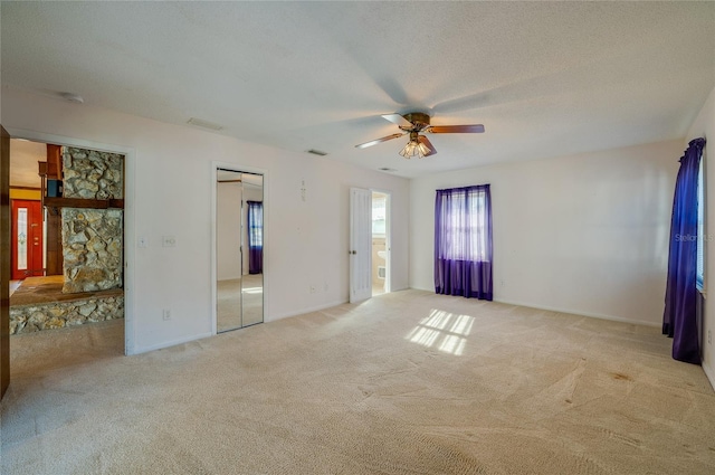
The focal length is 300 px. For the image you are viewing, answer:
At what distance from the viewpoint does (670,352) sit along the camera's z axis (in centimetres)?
317

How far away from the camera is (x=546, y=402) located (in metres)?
2.27

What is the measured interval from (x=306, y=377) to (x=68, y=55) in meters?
2.98

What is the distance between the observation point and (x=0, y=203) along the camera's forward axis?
231 centimetres

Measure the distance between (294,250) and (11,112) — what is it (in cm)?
312

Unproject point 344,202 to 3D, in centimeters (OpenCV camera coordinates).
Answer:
(-23, -61, 534)

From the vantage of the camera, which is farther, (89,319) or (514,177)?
(514,177)

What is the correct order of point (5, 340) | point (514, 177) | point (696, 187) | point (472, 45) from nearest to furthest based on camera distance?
point (472, 45) → point (5, 340) → point (696, 187) → point (514, 177)

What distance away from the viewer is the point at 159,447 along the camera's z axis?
1800 mm

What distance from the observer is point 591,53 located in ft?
6.68

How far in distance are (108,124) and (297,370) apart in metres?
3.08

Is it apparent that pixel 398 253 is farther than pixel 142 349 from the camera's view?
Yes

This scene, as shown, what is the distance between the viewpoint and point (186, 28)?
182 centimetres

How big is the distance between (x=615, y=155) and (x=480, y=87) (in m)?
3.21

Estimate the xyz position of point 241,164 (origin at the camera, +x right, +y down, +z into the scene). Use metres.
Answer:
(-1.54, -0.97, 4.04)

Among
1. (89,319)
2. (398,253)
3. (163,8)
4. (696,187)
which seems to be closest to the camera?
(163,8)

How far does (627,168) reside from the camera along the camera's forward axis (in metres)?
4.25

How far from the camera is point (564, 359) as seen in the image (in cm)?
302

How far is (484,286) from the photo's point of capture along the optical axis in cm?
554

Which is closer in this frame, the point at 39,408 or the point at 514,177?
the point at 39,408

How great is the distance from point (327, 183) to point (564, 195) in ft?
12.4

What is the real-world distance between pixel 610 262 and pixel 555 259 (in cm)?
68

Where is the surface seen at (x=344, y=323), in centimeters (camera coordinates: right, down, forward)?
(-18, 119, 420)
